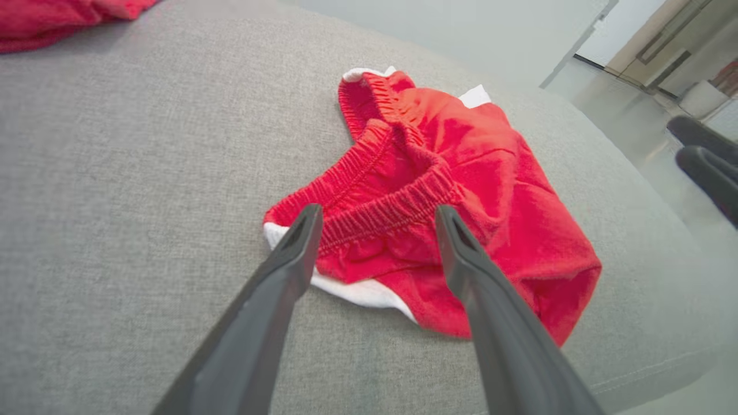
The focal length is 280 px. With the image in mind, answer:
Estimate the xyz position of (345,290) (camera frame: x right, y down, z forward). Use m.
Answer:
(-0.012, 0.047, 0.145)

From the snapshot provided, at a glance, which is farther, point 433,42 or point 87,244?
point 433,42

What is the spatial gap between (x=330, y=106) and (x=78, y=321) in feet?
0.63

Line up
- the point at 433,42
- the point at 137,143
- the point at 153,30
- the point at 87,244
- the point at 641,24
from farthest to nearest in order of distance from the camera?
the point at 641,24 → the point at 433,42 → the point at 153,30 → the point at 137,143 → the point at 87,244

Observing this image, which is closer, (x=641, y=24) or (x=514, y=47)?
(x=514, y=47)

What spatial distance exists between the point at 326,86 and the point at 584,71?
338.7 cm

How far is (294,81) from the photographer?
0.747 ft

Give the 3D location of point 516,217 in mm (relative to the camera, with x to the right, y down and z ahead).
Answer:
(91, 12, 173)

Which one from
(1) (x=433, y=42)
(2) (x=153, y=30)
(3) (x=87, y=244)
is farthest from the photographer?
(1) (x=433, y=42)

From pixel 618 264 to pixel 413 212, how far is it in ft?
0.84

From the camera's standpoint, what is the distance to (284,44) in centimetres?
26.0

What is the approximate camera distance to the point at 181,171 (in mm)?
154

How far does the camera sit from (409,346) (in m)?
0.16

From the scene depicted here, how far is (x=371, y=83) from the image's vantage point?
19.5 cm

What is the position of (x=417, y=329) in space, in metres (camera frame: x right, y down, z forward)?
(0.028, 0.077, 0.164)

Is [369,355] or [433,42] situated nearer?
[369,355]

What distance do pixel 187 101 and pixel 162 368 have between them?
15.2 cm

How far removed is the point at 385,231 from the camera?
0.452ft

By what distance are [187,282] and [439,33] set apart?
777 mm

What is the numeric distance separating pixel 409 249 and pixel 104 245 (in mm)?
145

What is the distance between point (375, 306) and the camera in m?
0.15

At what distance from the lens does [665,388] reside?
237mm

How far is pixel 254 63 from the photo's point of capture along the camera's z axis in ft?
0.74
